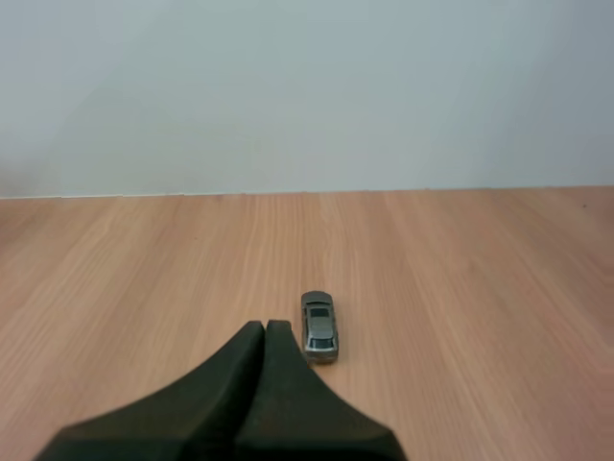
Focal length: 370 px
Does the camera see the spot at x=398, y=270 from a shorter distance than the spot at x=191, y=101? yes
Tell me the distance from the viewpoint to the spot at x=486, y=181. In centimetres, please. roughly 49.4 centimeters
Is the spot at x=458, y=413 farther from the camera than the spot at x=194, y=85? no
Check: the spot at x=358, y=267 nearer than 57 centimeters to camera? yes
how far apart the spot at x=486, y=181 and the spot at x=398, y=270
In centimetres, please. roughly 23.0 centimeters
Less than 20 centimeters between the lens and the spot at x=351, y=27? no
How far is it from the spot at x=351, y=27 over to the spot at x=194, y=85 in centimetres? roughly 18.1 centimeters
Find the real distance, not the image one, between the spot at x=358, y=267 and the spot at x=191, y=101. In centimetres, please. roughly 26.5 centimeters
